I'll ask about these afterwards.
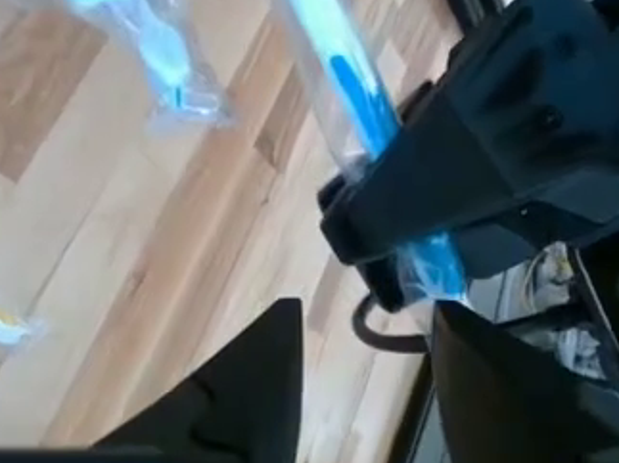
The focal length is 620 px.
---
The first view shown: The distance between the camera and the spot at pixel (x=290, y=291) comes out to 49.7 centimetres.
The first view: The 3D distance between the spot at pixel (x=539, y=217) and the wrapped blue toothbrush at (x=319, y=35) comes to 8.0 centimetres.
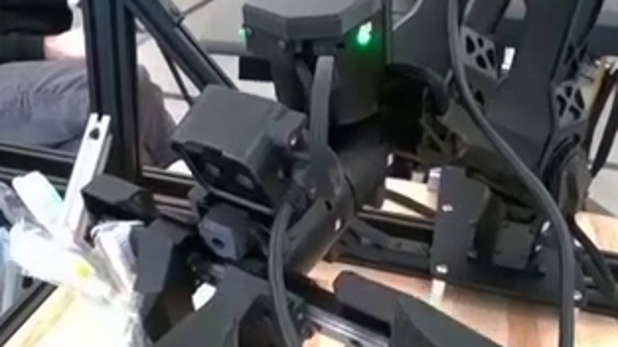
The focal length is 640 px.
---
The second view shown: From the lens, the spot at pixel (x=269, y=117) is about 26.6 centimetres away.
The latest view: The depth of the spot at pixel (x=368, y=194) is 35.4 centimetres.
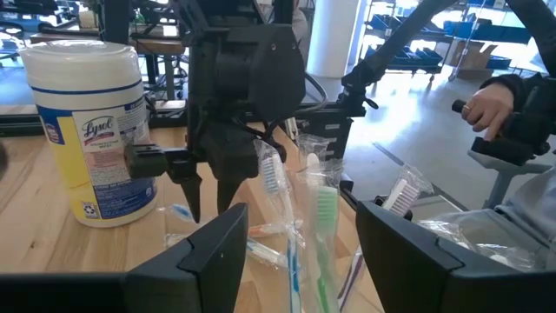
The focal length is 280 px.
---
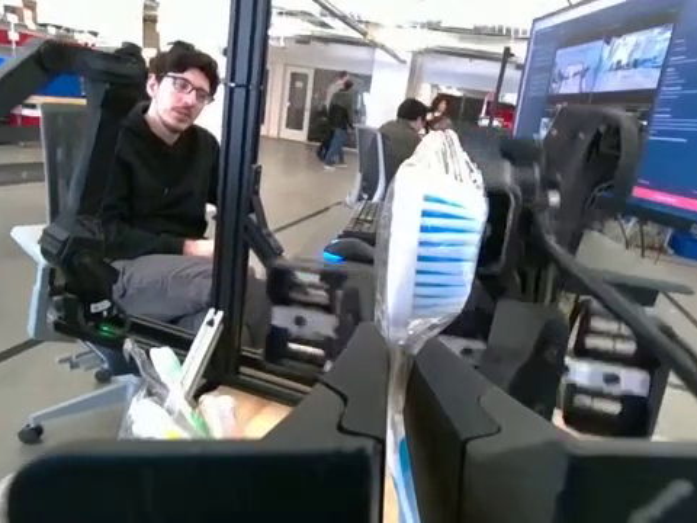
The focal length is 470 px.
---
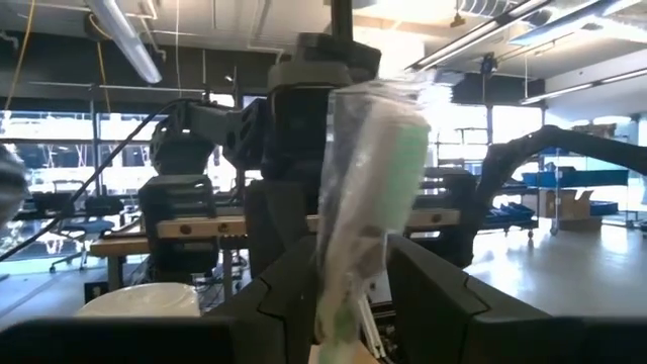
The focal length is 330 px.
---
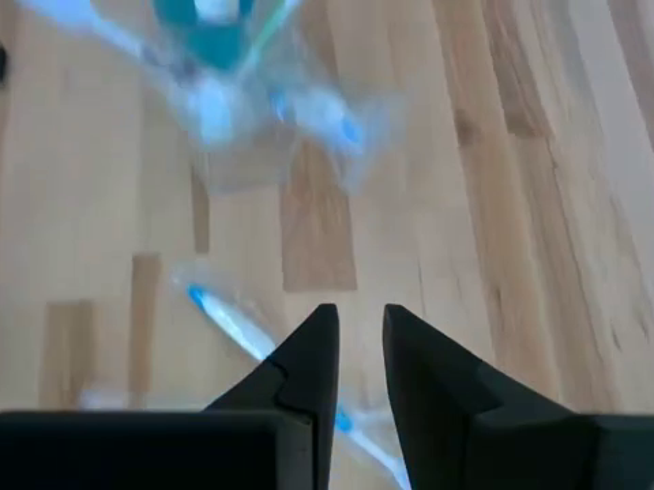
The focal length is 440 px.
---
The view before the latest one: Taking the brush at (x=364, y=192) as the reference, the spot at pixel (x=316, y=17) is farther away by 373.4 centimetres.
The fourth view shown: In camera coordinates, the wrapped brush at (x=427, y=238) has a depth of 8.9 centimetres.
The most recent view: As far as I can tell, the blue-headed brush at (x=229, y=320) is 24.9 centimetres from the camera.
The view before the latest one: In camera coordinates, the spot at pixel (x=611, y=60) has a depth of 467.1 centimetres.
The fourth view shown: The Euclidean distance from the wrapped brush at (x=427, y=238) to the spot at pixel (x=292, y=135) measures 526.1 centimetres.
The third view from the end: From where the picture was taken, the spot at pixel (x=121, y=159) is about 133.0 centimetres away.
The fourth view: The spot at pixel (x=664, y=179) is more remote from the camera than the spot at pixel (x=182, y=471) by 76.1 centimetres.
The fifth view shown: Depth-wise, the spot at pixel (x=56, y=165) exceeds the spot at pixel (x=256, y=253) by 370.2 centimetres.
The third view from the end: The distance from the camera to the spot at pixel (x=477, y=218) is 9.2 centimetres.
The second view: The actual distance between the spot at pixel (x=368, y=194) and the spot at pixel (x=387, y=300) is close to 10.9 centimetres.
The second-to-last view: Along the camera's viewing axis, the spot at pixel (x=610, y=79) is 468.6 centimetres out.
